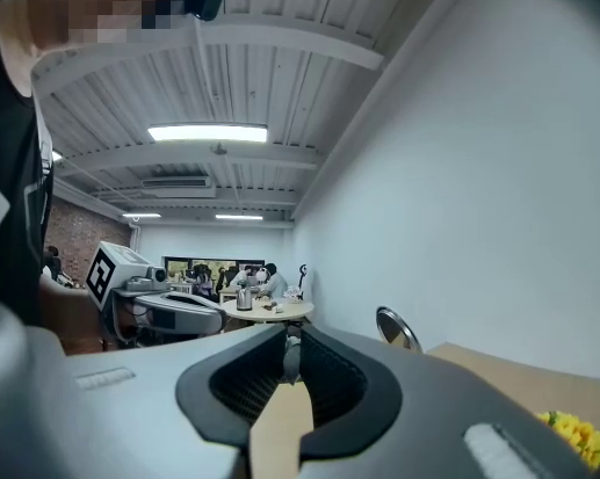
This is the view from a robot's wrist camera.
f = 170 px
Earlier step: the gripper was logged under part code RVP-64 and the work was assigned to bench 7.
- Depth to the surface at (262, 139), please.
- about 143 cm
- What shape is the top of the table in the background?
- Round
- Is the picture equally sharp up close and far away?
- No, the people and objects in the far background look small and blurry.
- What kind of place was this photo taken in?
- It is an indoor room like an office or workshop, with white walls and a beamed ceiling.
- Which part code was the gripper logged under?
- RVP-64
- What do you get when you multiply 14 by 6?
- Multiplying 14 by 6 gives 84.
